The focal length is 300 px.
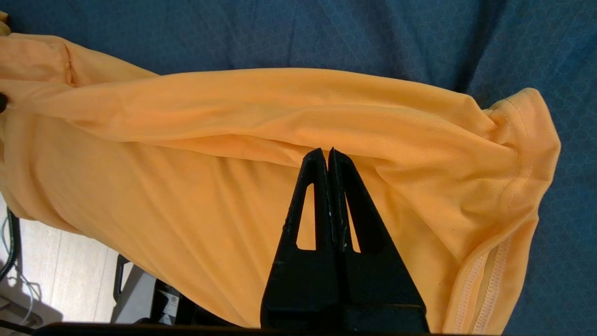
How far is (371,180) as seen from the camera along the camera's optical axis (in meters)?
0.239

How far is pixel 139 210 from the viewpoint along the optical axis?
301 mm

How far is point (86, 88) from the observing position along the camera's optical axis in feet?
0.896

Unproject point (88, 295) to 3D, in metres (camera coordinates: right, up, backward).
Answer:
(-0.808, -0.488, -1.155)

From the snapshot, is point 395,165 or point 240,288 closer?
point 395,165

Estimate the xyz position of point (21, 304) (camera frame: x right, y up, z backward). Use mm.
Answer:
(-1122, -548, -1223)

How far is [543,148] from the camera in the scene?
19.3 centimetres

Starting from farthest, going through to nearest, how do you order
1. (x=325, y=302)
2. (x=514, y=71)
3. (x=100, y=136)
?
(x=100, y=136) > (x=514, y=71) > (x=325, y=302)

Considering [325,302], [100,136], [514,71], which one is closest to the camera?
[325,302]

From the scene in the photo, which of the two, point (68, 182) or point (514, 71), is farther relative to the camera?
point (68, 182)

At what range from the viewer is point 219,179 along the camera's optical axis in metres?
0.271

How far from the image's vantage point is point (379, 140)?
0.224 meters

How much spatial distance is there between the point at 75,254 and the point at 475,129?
1.417 metres

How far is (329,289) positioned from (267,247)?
209 mm

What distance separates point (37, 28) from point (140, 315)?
673 millimetres

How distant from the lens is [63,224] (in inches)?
13.89

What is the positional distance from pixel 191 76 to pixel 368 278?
237 mm

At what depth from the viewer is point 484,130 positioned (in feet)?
0.670

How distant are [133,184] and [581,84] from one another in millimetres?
372

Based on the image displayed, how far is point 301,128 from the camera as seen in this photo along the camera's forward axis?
235 millimetres

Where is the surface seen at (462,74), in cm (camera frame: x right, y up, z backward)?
(12.1, 6.9, -22.5)

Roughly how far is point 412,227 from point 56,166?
35.1 cm

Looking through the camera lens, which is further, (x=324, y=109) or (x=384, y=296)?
(x=324, y=109)
